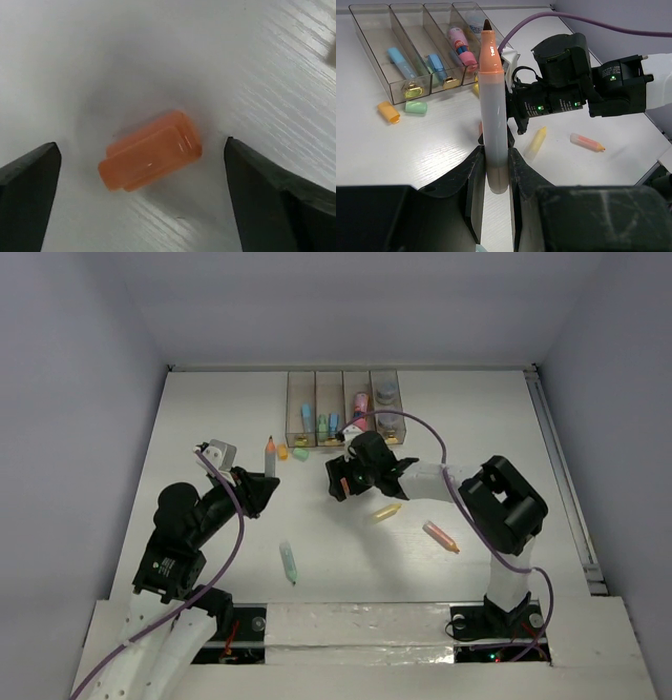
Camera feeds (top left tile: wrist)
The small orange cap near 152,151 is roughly 25 mm across.
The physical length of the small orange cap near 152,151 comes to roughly 49 mm.
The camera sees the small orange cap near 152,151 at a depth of 151 mm.
